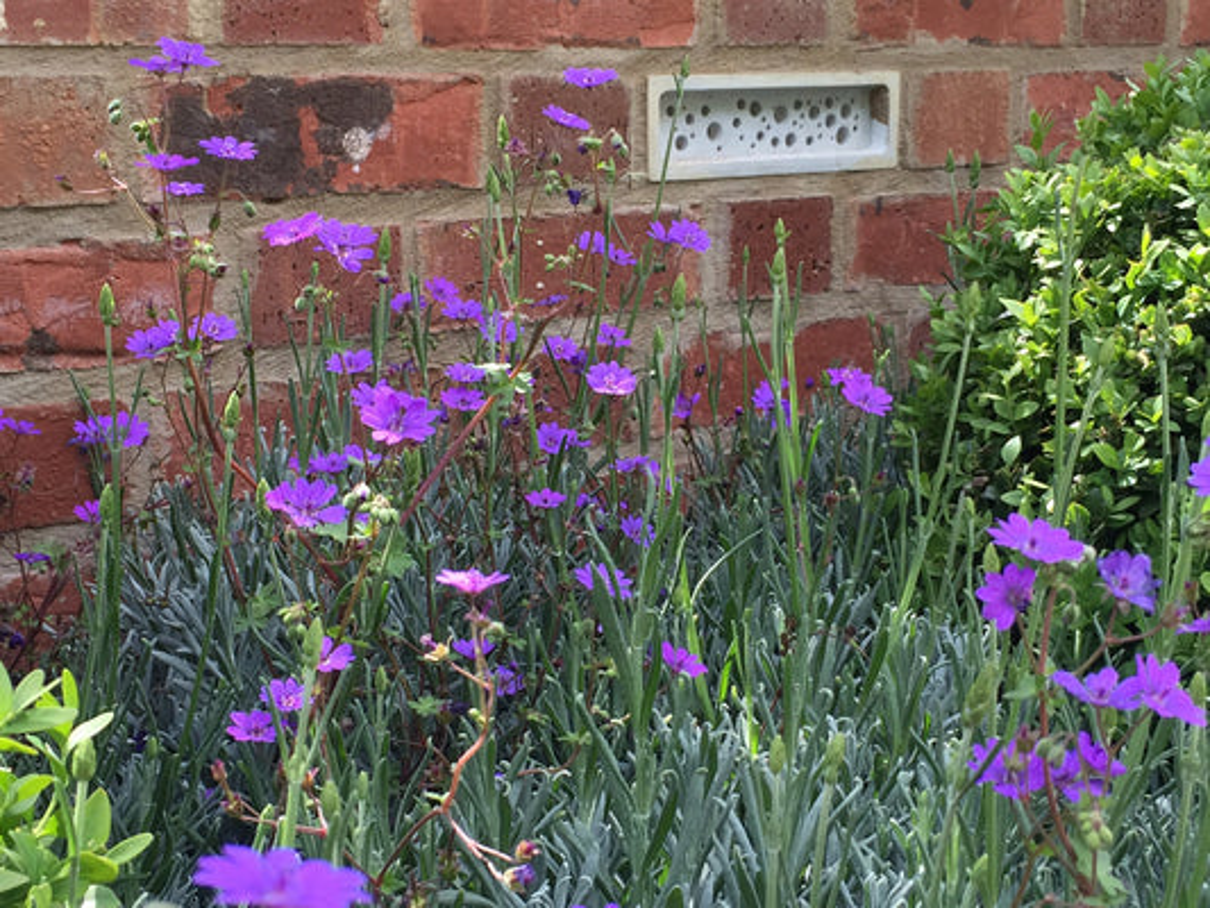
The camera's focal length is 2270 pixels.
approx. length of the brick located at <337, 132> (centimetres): 19
